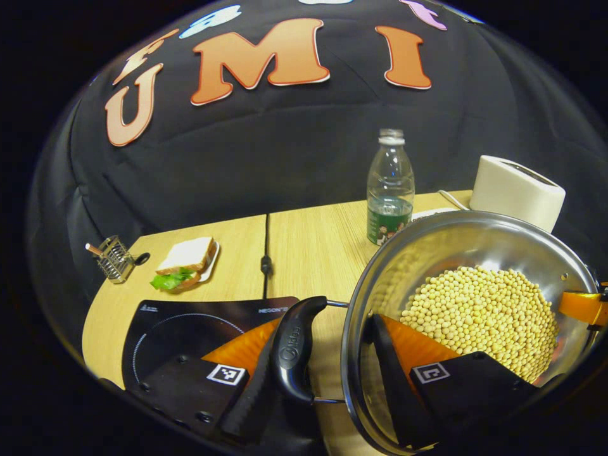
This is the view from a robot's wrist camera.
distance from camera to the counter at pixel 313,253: 13.5 inches
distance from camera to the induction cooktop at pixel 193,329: 7.0 inches
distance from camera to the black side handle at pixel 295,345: 3.7 inches
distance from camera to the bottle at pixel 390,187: 8.1 inches
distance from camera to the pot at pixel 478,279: 6.3 inches
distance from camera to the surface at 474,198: 13.8 inches
